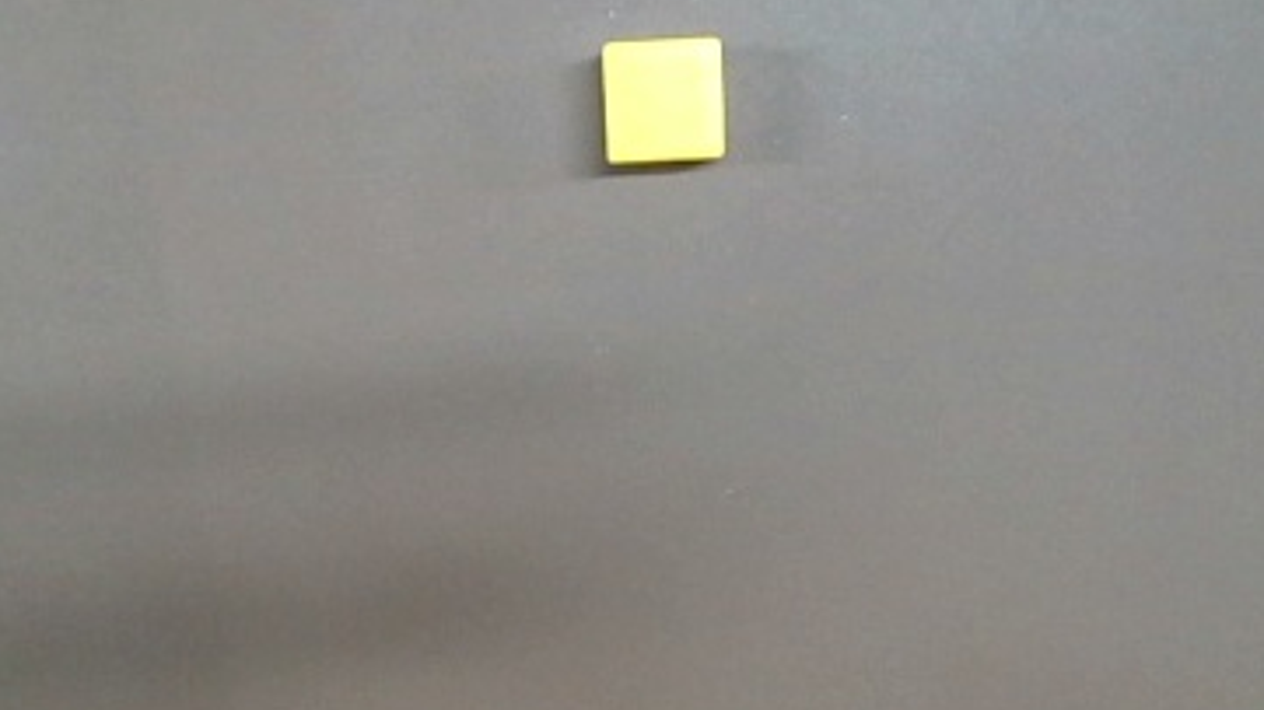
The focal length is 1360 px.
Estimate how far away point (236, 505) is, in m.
0.658
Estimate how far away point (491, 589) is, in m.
0.662
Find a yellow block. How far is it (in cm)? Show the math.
Position in the image: (663, 85)
Opposite edges: (661, 39), (667, 161)
Apparent size = sqrt((667 - 661)^2 + (161 - 39)^2) = 122 px
Actual size: about 5.2 cm
Depth = focal length * actual size / apparent size = 1360 * 5.2 / 122 = 58.0 cm
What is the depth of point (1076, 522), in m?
0.643
